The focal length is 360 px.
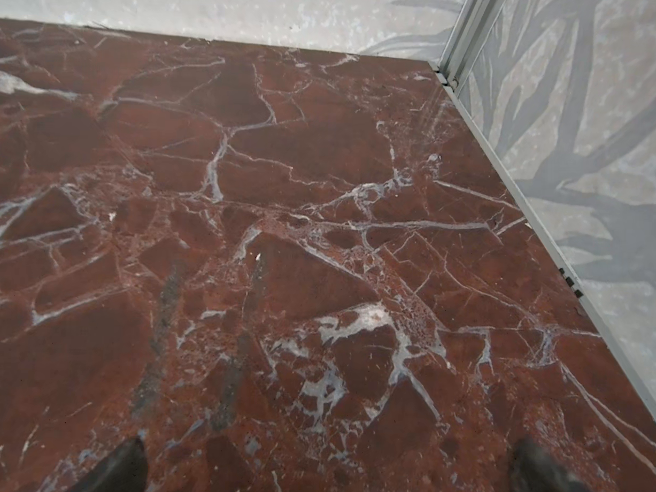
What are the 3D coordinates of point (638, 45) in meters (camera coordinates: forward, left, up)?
(0.314, -0.265, 0.160)

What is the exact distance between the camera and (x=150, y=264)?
0.230 meters

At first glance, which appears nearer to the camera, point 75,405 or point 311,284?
point 75,405

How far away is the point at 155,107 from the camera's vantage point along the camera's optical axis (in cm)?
31.7

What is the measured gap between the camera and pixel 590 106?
1.163ft

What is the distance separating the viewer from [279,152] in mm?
316

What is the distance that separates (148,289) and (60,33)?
0.296m

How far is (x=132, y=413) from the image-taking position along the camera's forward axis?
181mm

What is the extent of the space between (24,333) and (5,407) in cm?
3.6

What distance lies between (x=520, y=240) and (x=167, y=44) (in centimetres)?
39.0

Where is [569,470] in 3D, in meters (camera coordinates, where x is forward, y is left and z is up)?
(0.210, -0.140, -0.122)

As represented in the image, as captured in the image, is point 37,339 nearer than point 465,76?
Yes

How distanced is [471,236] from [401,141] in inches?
4.60

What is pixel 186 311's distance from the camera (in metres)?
0.217

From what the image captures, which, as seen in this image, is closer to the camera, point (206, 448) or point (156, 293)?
point (206, 448)

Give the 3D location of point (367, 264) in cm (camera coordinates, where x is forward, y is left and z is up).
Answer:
(26.6, -2.8, -1.3)

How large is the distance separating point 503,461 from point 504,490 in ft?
0.045

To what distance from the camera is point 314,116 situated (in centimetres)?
35.7

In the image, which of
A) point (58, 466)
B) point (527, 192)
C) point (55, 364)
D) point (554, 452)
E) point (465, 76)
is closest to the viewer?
point (58, 466)

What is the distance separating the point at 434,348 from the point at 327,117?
230 mm

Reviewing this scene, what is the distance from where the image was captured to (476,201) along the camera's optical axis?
0.332m

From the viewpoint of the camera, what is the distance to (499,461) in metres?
0.205

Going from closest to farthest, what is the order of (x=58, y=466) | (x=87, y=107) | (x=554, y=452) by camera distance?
(x=58, y=466) < (x=554, y=452) < (x=87, y=107)
